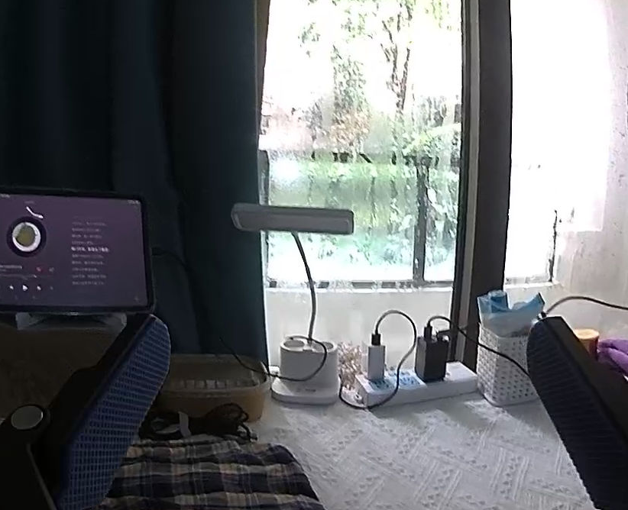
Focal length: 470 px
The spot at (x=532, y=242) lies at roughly 78 centimeters from the camera.
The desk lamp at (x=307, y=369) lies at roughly 72 centimeters from the camera.
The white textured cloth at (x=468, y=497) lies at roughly 45 centimeters from the camera.
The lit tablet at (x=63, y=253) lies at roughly 57 centimeters from the camera.
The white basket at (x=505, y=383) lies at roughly 65 centimeters from the camera.
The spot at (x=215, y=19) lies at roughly 54 centimeters from the camera.
